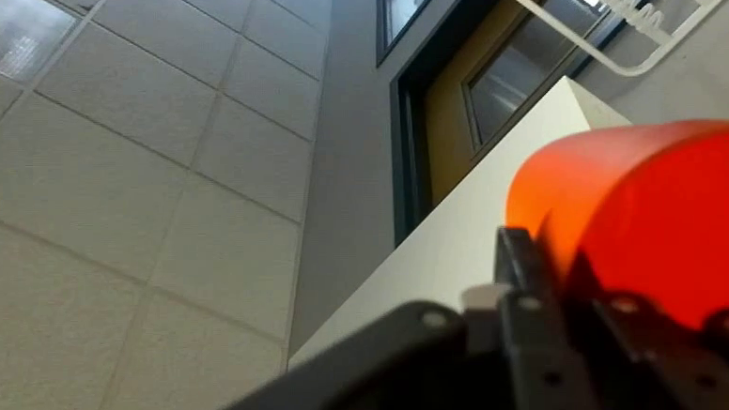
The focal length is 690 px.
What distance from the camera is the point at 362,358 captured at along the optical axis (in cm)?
10.8

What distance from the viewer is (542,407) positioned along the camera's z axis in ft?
0.29

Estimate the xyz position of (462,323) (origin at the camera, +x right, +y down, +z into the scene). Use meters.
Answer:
(0.017, 0.020, 0.117)

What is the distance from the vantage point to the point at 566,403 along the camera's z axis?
90mm

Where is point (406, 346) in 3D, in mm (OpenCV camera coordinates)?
(7, 23, 111)

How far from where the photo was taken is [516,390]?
0.10 meters

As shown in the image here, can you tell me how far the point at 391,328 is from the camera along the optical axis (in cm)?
11.6

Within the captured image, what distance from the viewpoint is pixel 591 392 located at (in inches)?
3.68

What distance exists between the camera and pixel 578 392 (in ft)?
0.30

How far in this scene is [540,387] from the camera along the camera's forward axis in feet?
0.31

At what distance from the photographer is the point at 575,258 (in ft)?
0.48
